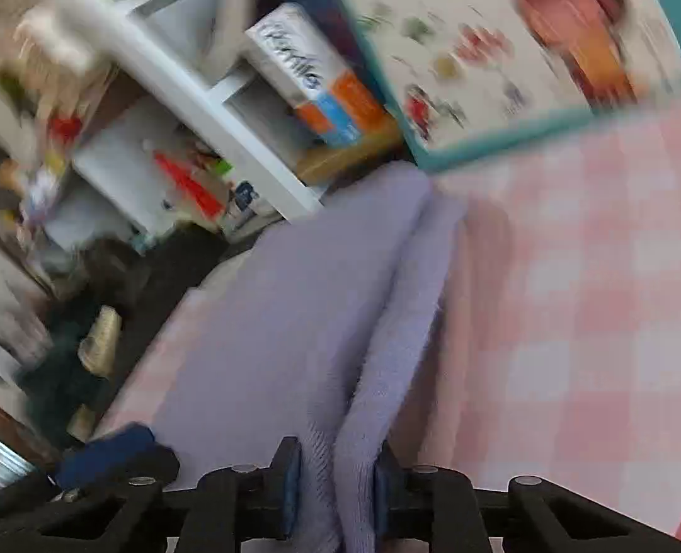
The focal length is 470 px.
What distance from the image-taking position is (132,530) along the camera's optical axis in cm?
6.3

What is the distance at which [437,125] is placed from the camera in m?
0.33

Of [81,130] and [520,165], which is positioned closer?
[520,165]

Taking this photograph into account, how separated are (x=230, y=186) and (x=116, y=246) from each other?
17.7 cm

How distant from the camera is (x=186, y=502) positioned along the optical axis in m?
0.08

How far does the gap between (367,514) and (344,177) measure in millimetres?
421

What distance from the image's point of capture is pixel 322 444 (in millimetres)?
127

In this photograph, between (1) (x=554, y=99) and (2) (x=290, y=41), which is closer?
(1) (x=554, y=99)

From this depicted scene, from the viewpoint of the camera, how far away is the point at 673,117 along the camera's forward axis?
0.20 metres

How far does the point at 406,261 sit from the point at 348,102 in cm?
28.3

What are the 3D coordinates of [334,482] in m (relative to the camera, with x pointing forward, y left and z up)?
(0.113, 0.002, -0.053)

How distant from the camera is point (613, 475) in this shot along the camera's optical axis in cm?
11.6

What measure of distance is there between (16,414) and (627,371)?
106.60 inches

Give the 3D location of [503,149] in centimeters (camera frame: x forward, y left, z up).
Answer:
(30.5, -11.1, 9.0)

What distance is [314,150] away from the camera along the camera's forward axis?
50.3cm

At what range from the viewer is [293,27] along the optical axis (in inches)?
15.13

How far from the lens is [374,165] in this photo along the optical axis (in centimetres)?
46.2

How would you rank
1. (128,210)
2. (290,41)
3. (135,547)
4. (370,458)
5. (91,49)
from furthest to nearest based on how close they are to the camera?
(128,210)
(91,49)
(290,41)
(370,458)
(135,547)

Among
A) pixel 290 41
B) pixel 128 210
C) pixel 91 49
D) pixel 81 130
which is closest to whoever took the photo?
pixel 290 41

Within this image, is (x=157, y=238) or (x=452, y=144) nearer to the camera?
(x=452, y=144)

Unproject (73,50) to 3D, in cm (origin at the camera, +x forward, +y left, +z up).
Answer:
(43.5, 30.2, 27.2)

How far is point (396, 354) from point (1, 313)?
8.814 ft

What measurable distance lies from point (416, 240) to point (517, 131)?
15.6 centimetres
